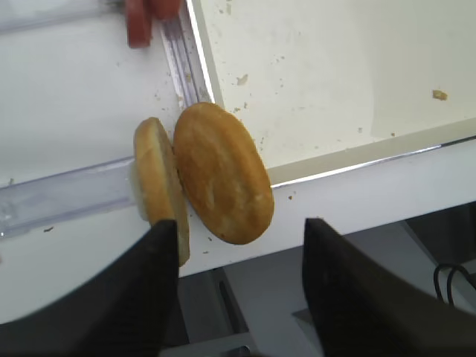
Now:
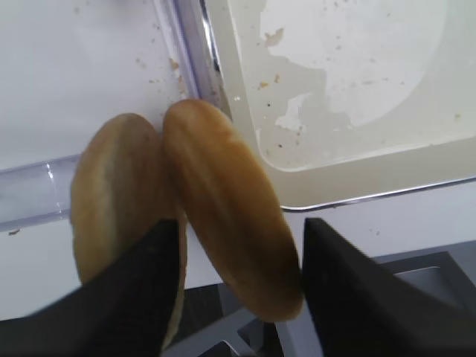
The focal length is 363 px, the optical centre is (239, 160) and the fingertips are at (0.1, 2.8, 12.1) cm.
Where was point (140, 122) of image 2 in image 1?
[162, 125]
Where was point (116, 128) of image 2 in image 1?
[153, 121]
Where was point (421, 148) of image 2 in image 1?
[341, 150]
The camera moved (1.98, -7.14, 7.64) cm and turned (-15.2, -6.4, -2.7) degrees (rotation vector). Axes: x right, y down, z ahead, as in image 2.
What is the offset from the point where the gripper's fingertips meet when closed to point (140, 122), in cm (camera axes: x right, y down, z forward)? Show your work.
In image 1: (162, 125)
Lens distortion: small
Corrected for the turn = (162, 125) rotated by (15.2, 6.4, 2.7) degrees = (204, 21)
Parallax in y = 21 - 122 = -101 px
Pixels from centre = 21 - 160 = -139 px
Depth = (focal length * move down - pixels from centre * move ahead) / parallax = (363 * (-7.14) - (-139) * 7.64) / (-101) = (-2591.82 - (-1061.96)) / (-101) = -1529.86 / (-101) = 15.1 cm
Right of the camera = (x - centre x) * depth / focal length = (140 - 239) * 15.1 / 363 = -4.1 cm
Down from the camera = (y - centre y) * depth / focal length = (122 - 160) * 15.1 / 363 = -1.6 cm
From the fingertips = (right, down, depth) - fingertips = (-4.1, -1.6, 15.1) - (0.1, 2.8, 12.1) = (-4.2, -4.4, 3.0) cm
Would closing now pinch that exact spot? no
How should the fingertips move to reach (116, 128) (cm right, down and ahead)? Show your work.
In image 1: (153, 121)
Lens distortion: small
Corrected for the turn = (153, 121) rotated by (15.2, 6.4, 2.7) degrees = (195, 17)
Parallax in y = 17 - 128 = -111 px
Pixels from centre = 17 - 160 = -143 px
Depth = (focal length * move down - pixels from centre * move ahead) / parallax = (363 * (-7.14) - (-143) * 7.64) / (-111) = (-2591.82 - (-1092.52)) / (-111) = -1499.3 / (-111) = 13.5 cm
Right of the camera = (x - centre x) * depth / focal length = (116 - 239) * 13.5 / 363 = -4.6 cm
Down from the camera = (y - centre y) * depth / focal length = (128 - 160) * 13.5 / 363 = -1.2 cm
From the fingertips = (right, down, depth) - fingertips = (-4.6, -1.2, 13.5) - (0.1, 2.8, 12.1) = (-4.7, -4.0, 1.4) cm
Would closing now pinch that exact spot? no
